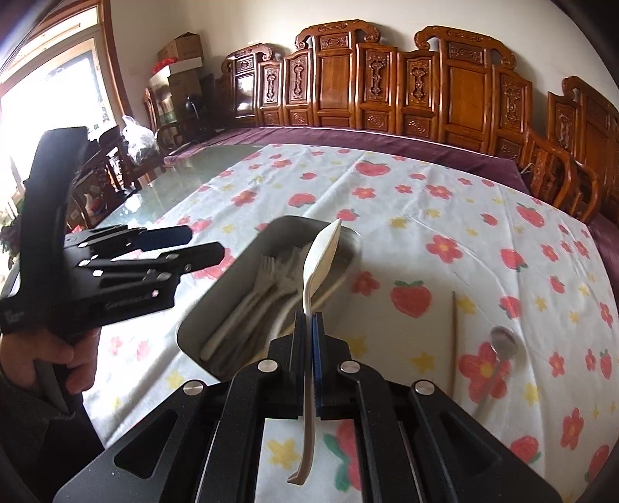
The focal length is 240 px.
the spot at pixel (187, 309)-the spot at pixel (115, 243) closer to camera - the spot at pixel (115, 243)
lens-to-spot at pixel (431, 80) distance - 77 centimeters
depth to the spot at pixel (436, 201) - 38 centimeters
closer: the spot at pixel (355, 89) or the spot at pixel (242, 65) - the spot at pixel (355, 89)
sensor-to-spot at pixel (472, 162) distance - 73 centimeters
